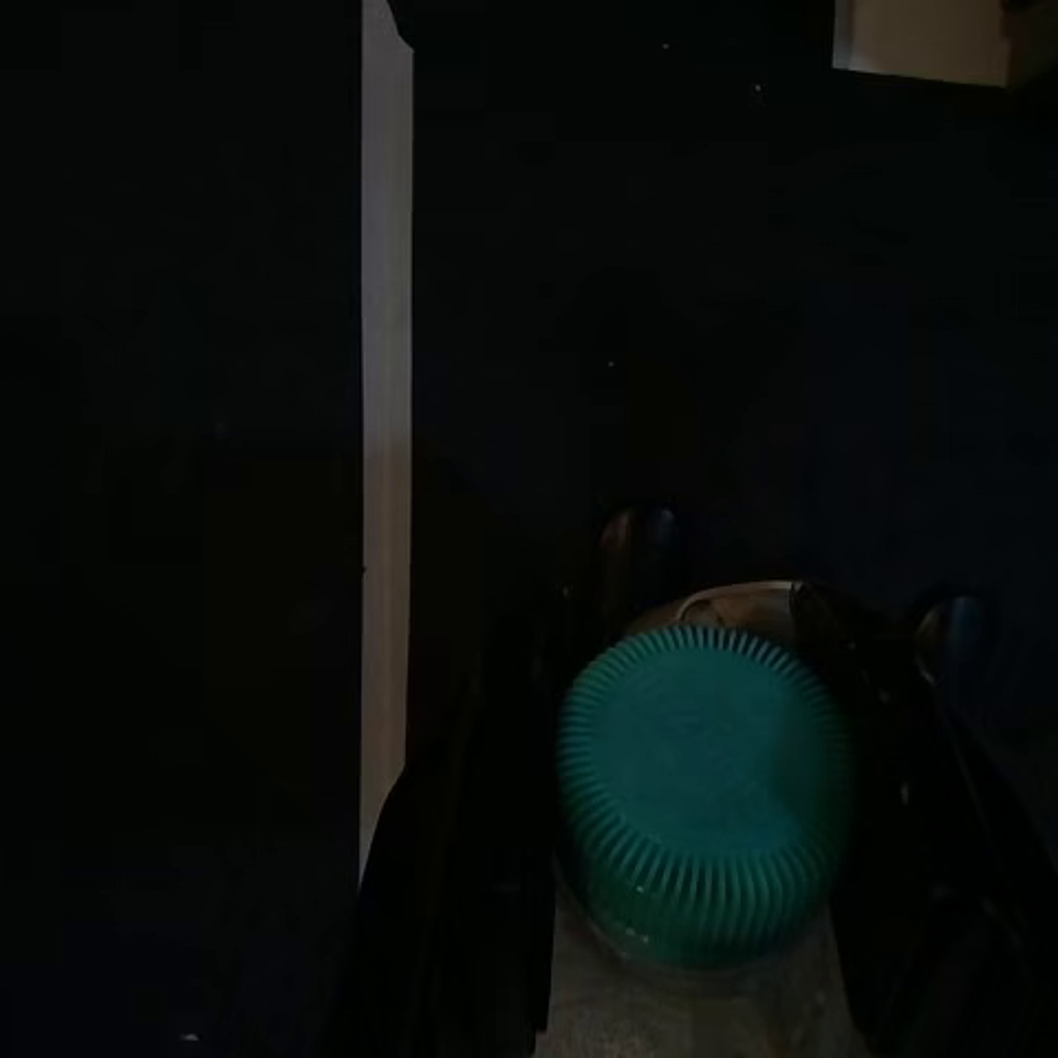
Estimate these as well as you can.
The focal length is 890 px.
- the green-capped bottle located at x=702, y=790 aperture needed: 1.1 inches
